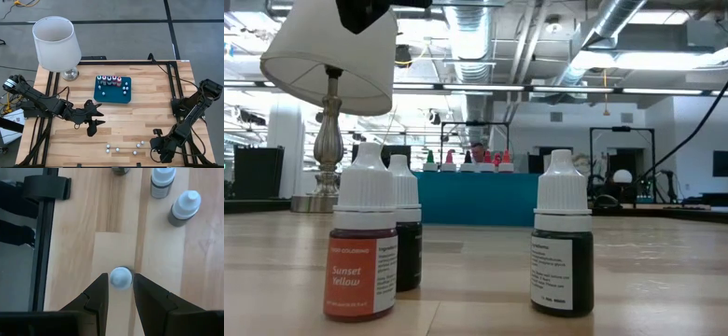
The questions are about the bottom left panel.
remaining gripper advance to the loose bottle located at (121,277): 1.9cm
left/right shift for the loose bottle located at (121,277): right by 0.2cm
